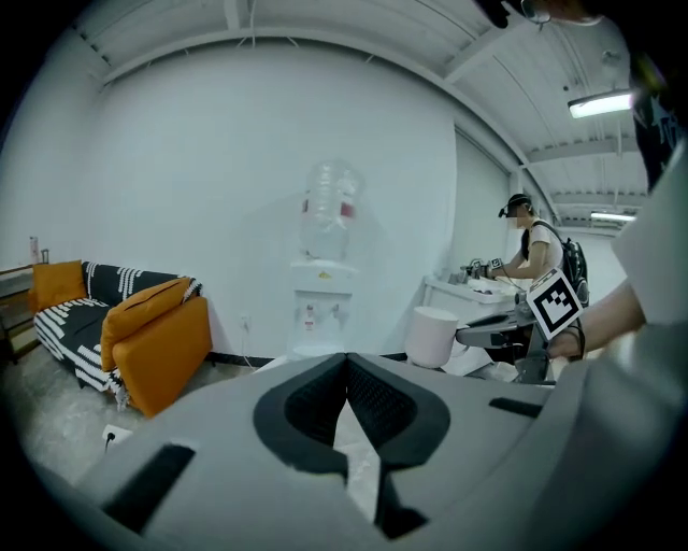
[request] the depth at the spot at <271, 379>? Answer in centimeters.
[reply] Maybe 7.2cm.
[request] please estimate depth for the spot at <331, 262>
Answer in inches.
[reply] Depth: 29.0in.
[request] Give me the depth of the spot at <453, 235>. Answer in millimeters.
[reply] Its depth is about 1378mm.
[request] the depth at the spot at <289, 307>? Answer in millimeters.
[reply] Approximately 668mm.
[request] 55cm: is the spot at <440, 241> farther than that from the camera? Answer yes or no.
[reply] yes
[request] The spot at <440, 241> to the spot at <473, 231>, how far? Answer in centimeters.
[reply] Straight line: 69.0cm.
